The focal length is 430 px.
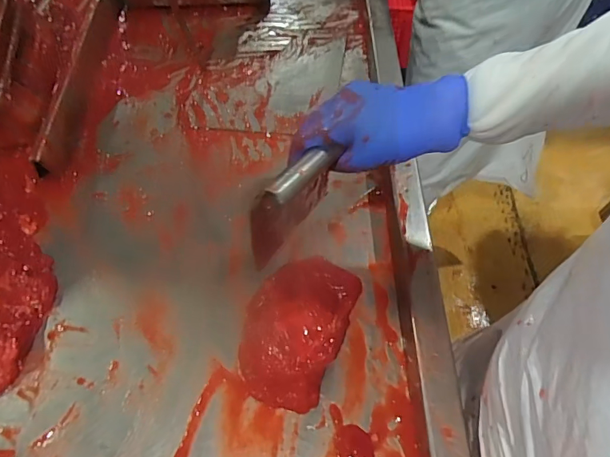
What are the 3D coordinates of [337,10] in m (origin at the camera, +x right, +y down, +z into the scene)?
(0.060, -0.400, 0.788)

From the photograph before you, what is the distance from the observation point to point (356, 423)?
455 mm

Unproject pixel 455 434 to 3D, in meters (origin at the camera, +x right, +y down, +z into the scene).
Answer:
(0.147, 0.200, 0.418)

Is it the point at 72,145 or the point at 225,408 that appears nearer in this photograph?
the point at 225,408

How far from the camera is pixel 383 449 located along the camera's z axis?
1.448 ft

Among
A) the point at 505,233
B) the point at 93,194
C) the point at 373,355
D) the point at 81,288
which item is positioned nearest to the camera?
the point at 373,355

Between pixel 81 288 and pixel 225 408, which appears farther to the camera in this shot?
pixel 81 288

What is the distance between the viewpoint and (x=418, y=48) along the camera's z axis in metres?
0.921

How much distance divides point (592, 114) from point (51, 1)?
960 millimetres

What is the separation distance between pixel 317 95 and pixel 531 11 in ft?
1.436

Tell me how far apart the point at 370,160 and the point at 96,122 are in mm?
509

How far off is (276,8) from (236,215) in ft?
1.513

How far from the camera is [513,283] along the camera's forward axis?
134.6 cm

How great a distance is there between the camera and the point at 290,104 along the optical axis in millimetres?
685

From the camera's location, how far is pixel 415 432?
0.451 meters

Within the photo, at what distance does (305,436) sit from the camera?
17.75 inches

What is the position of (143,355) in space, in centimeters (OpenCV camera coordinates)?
(-19.2, 15.0, 50.9)

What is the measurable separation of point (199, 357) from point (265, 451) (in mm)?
127

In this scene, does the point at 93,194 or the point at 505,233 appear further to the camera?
the point at 505,233

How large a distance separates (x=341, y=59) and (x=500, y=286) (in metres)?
0.946

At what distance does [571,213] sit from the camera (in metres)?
1.479

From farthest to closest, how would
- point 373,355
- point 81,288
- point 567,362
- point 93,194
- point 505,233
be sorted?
point 505,233 → point 93,194 → point 81,288 → point 373,355 → point 567,362

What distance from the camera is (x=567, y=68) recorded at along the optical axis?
0.335m
